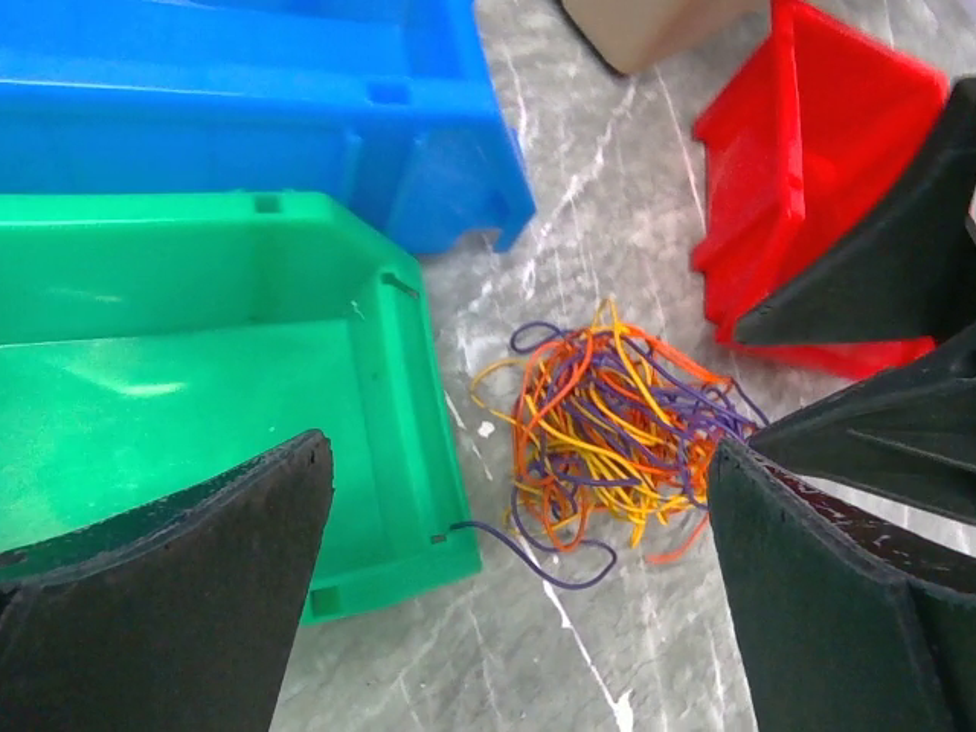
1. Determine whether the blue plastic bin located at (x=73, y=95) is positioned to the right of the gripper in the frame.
no
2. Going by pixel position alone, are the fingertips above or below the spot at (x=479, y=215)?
below
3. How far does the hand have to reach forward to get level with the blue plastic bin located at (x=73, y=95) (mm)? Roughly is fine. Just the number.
62
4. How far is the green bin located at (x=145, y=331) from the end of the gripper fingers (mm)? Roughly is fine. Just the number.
165
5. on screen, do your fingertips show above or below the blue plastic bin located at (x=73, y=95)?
below
